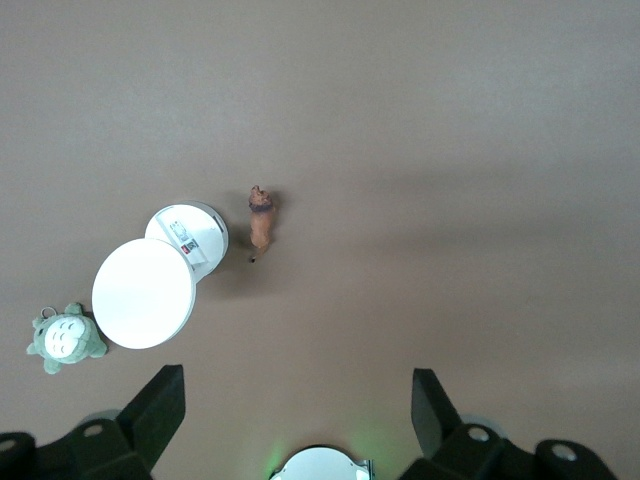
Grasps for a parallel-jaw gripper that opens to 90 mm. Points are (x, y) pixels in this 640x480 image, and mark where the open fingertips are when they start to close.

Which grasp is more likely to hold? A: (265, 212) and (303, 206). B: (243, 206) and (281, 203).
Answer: B

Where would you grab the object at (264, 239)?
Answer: [[245, 216], [280, 217]]

